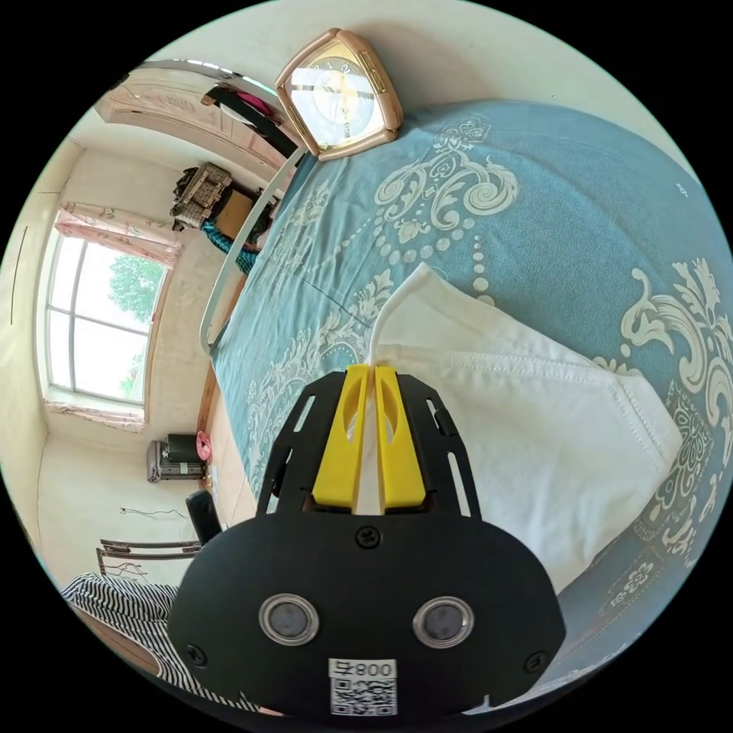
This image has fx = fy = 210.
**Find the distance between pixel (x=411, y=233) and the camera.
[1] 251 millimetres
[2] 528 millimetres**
[1] 251 millimetres

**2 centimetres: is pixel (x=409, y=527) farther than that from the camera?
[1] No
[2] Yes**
[2] Yes

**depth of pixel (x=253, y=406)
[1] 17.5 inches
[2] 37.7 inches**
[1] 17.5 inches

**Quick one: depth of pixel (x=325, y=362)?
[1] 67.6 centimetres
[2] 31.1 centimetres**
[2] 31.1 centimetres

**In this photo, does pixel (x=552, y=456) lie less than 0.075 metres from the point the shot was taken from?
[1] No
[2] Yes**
[1] No

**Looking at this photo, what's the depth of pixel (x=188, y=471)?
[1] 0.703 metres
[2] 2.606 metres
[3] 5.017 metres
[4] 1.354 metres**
[2] 2.606 metres

